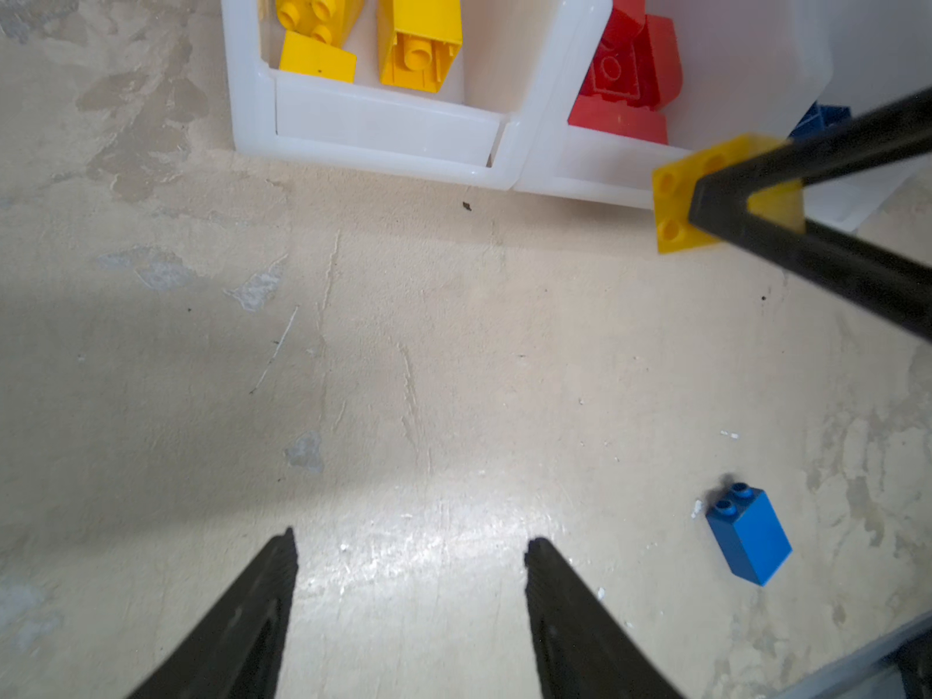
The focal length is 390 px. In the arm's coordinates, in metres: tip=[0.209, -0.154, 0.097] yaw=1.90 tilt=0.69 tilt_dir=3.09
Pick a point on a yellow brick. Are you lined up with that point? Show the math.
Yellow brick: at (779, 202)
Going straight down, the gripper lands at: (362, 494)
Gap right in the picture: about 0.120 m
Gap up in the picture: about 0.098 m
Picture right, in the arm's axes = (cos(yaw), sin(yaw)) = (cos(1.90), sin(1.90)) = (-0.323, 0.946)
Picture up, in the arm's axes = (-sin(yaw), cos(yaw)) = (-0.946, -0.323)
Move = gap right * picture right + gap up * picture up = 0.120 * (-0.323, 0.946) + 0.098 * (-0.946, -0.323) = (-0.131, 0.082) m
Goal = tip + move = (0.209, -0.154) + (-0.131, 0.082) = (0.078, -0.072) m
Distance to move = sqrt((-0.131)^2 + 0.082^2) = 0.155 m
Lined up (within 0.02 m)? 0.155 >= 0.02, so no
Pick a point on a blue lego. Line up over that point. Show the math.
Blue lego: at (744, 522)
Going straight down, the gripper lands at: (362, 494)
Gap right in the picture: about 0.209 m
Gap up in the picture: about -0.023 m
Picture right, in the arm's axes = (cos(yaw), sin(yaw)) = (cos(1.90), sin(1.90)) = (-0.323, 0.946)
Picture up, in the arm's axes = (-sin(yaw), cos(yaw)) = (-0.946, -0.323)
Move = gap right * picture right + gap up * picture up = 0.209 * (-0.323, 0.946) + (-0.023) * (-0.946, -0.323) = (-0.046, 0.205) m
Goal = tip + move = (0.209, -0.154) + (-0.046, 0.205) = (0.163, 0.051) m
Distance to move = sqrt((-0.046)^2 + 0.205^2) = 0.210 m
Lined up before the move (within 0.02 m)? 0.210 >= 0.02, so no
